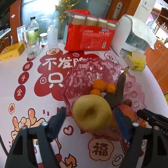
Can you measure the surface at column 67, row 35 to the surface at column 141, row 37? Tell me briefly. Just about 15.8 in.
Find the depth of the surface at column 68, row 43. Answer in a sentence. The camera is 14.2 in from the surface at column 68, row 43.
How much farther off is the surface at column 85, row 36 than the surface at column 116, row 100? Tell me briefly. Around 4.9 in deeper.
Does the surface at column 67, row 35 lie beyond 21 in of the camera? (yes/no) no
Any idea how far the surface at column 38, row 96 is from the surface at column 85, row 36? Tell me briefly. approx 13.1 in
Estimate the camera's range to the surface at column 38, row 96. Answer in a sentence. It's roughly 9.2 in from the lens.
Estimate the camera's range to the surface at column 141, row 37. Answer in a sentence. I'd say 12.0 in.
